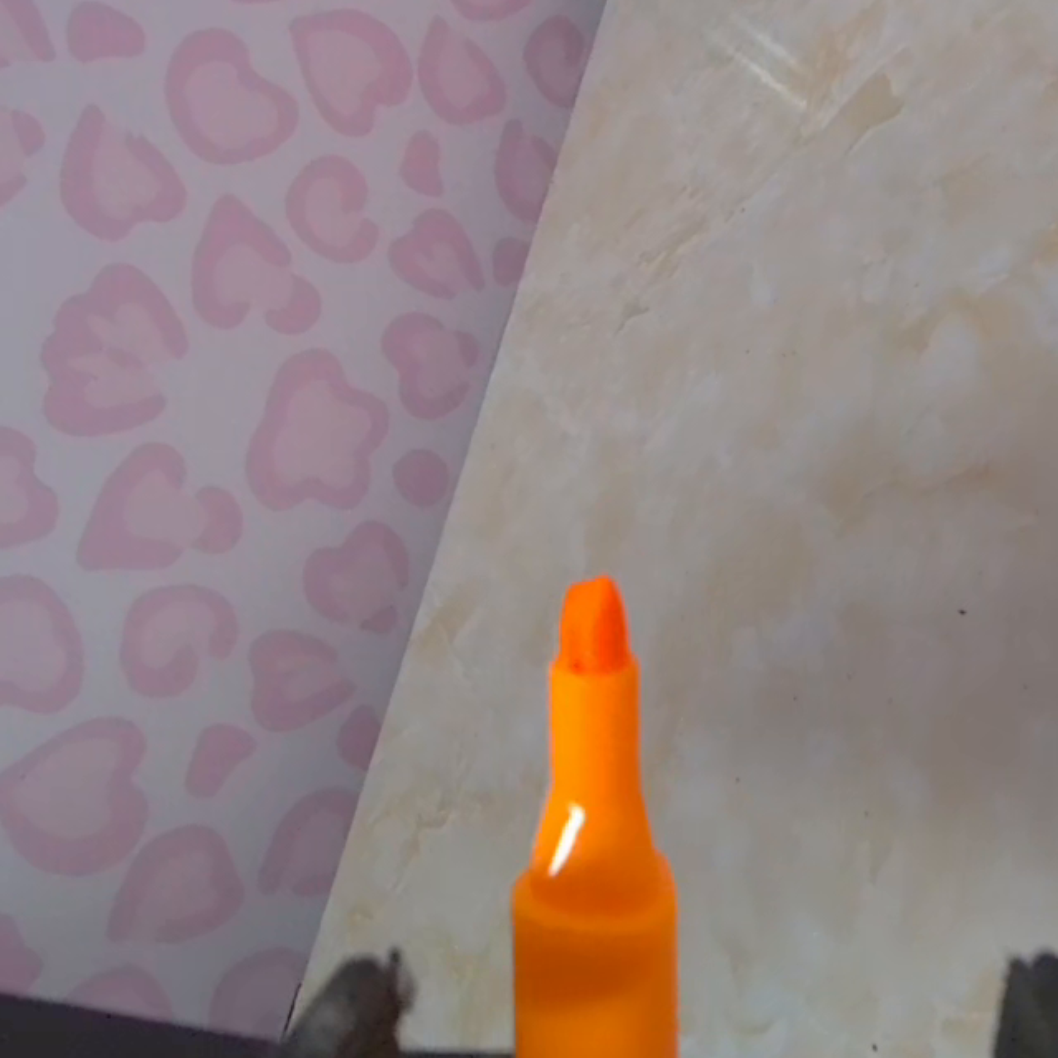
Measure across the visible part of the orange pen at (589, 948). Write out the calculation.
Real size ≈ 1.4 cm
Edges: (514, 949), (676, 947)
Size in the image = √((676 - 514)² + (949 - 947)²) = 162 px
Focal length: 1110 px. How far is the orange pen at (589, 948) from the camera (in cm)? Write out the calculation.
Depth = focal length · real size / size in the image = 1110 · 1.4 / 162 = 9.6 cm
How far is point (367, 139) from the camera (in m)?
0.683
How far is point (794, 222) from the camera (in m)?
0.452
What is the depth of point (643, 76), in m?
0.613
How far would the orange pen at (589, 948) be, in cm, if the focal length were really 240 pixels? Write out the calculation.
Depth = focal length · real size / size in the image = 240 · 1.4 / 162 = 2.1 cm
